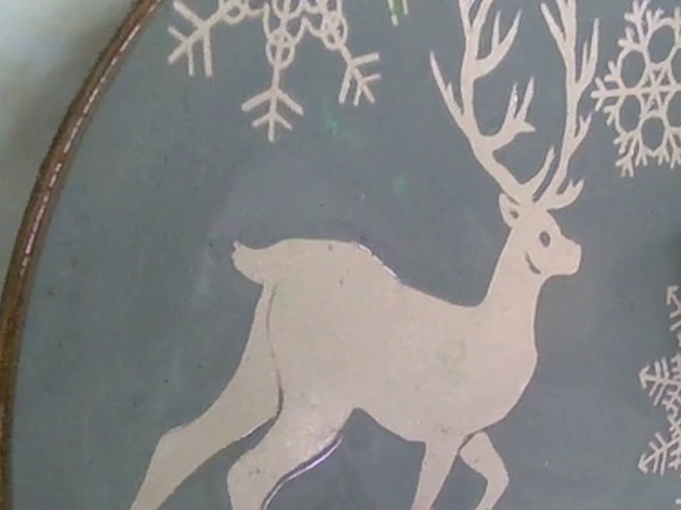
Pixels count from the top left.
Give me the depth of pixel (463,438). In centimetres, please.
14.4 centimetres.
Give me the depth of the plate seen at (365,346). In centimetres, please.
12.9 centimetres.
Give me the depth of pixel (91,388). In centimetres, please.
9.6 centimetres.
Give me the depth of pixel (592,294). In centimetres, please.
16.9 centimetres.
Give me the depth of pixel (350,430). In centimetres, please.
12.7 centimetres.
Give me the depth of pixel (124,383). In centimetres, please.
10.0 centimetres.
